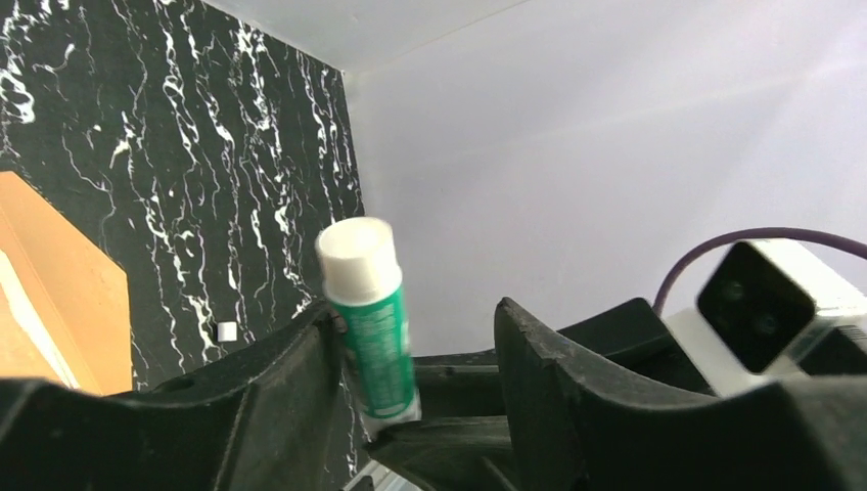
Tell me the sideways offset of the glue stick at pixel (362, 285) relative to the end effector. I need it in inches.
0.5 to the left
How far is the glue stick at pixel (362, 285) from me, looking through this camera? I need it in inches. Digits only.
4.1
